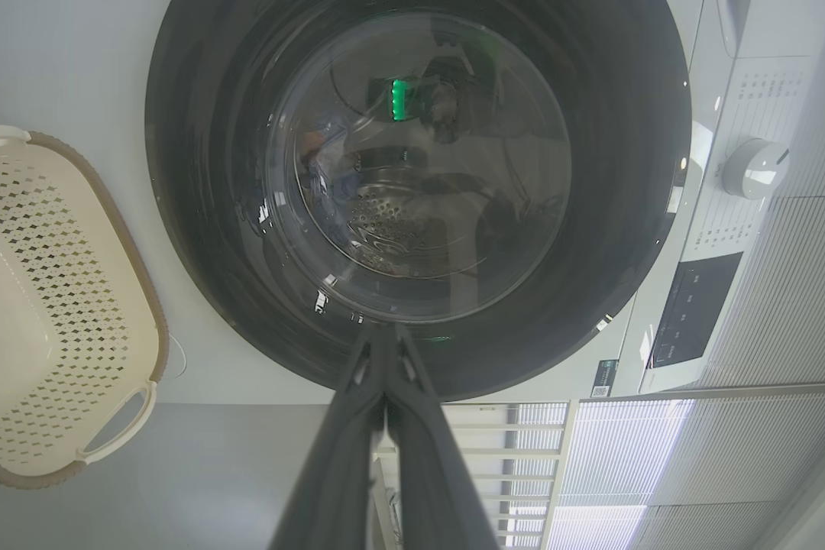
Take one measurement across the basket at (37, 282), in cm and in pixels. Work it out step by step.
True size ≈ 31.0 cm
Opposite edges: (37, 134), (37, 487)
Size in the image = 487 - 134 = 353 px
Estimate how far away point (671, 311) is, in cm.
40.4
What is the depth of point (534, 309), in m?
0.376
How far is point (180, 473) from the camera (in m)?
0.650
